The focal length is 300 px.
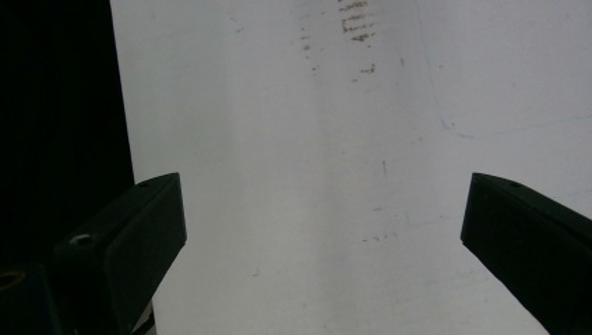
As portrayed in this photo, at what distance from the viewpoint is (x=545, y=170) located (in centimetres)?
29.2

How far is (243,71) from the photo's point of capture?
0.295 m

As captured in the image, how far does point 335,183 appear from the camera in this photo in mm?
289

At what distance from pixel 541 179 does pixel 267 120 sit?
10.64 inches

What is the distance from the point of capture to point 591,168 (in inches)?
11.49

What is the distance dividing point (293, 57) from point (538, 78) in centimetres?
24.2

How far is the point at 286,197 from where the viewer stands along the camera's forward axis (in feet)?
0.945

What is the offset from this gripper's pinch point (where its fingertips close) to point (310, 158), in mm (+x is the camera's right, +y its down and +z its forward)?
(6, -15, 178)

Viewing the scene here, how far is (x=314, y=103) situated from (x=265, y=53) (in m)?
0.069

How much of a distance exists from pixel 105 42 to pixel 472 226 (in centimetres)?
35.9

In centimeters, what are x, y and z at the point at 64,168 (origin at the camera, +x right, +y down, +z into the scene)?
(-24.4, 0.1, 31.8)

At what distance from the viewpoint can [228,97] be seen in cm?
29.3

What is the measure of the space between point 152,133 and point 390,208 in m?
0.238

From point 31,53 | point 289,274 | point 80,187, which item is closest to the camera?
point 289,274

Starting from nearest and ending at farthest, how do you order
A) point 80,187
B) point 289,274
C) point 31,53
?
point 289,274 < point 80,187 < point 31,53

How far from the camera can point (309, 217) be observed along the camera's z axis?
11.30 inches

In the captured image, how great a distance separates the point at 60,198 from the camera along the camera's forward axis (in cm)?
31.7

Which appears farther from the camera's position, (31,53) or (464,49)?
(31,53)

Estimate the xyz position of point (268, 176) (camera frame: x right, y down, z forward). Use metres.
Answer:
(-0.025, 0.009, 0.289)

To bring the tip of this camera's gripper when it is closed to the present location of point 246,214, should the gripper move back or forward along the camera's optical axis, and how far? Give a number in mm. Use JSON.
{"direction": "forward", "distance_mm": 174}

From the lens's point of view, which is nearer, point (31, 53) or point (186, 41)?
point (186, 41)

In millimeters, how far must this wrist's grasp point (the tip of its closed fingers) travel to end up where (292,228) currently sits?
182

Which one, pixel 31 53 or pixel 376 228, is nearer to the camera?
pixel 376 228

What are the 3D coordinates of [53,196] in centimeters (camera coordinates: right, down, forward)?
(-25.5, 3.1, 31.8)

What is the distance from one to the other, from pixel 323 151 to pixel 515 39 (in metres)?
0.223

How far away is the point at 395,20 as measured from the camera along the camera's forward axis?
0.982 ft

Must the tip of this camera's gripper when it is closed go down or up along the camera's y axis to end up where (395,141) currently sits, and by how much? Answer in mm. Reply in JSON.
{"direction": "up", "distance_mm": 31}
